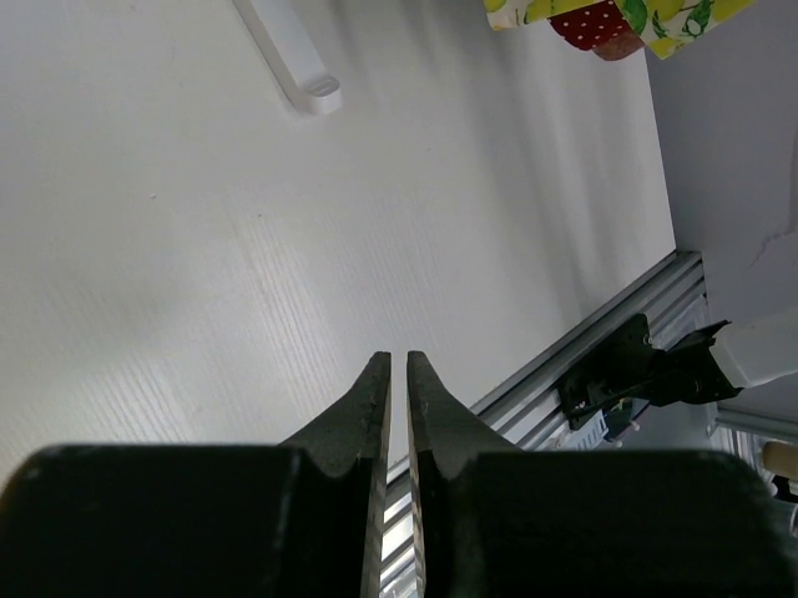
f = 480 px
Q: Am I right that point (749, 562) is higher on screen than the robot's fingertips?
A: no
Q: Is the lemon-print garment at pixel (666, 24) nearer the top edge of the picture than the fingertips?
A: yes
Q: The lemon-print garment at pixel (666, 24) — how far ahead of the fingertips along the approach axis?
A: 6.7 inches
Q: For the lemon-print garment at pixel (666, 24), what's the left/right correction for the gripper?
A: right 5.3 inches
